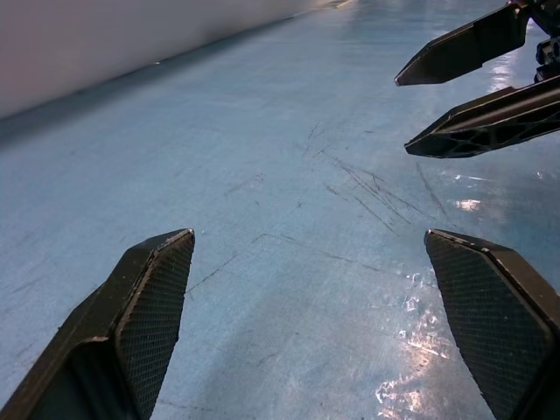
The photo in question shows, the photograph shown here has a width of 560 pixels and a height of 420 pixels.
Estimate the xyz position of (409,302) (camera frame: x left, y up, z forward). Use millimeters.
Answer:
(-60, -42, 157)

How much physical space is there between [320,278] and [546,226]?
128mm

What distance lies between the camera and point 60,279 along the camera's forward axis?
198 mm

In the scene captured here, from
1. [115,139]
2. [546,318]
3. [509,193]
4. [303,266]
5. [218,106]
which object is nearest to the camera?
[546,318]

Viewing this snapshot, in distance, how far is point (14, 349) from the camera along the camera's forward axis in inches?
6.42

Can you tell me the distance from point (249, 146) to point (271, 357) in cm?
20.8

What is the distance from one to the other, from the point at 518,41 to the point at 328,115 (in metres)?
0.18

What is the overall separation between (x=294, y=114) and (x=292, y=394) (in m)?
0.29

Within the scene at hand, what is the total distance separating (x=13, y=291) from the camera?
0.641ft

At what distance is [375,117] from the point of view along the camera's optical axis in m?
0.33

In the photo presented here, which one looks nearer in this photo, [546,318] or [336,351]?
[546,318]

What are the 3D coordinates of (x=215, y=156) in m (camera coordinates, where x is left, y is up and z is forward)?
(0.056, 0.049, 0.304)

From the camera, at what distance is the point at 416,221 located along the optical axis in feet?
0.66

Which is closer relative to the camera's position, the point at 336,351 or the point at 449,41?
the point at 336,351

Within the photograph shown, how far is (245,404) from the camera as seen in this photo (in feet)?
0.42

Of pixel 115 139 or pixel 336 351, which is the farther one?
pixel 115 139

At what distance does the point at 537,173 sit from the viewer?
0.22 meters

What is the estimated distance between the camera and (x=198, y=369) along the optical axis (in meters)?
0.14

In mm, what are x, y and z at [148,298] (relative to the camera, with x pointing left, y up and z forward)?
(27, -18, 72)

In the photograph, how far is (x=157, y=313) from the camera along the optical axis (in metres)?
0.08

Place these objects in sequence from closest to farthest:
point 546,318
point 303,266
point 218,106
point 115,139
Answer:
point 546,318
point 303,266
point 115,139
point 218,106

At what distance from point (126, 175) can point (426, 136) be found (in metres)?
0.24

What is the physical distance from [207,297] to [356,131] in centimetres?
20.8
